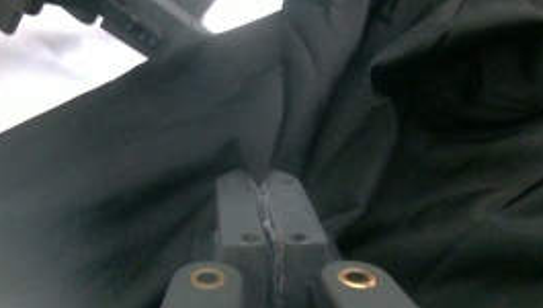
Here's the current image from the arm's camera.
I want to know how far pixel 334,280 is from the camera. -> Roughly 7.0 cm.
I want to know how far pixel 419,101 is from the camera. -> Roughly 18.3 cm.
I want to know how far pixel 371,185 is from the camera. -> Roughly 15.8 cm.
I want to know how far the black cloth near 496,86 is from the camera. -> Roughly 18.0 cm.
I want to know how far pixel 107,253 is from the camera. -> Roughly 13.4 cm.
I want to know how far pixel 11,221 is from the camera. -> Roughly 13.0 cm.
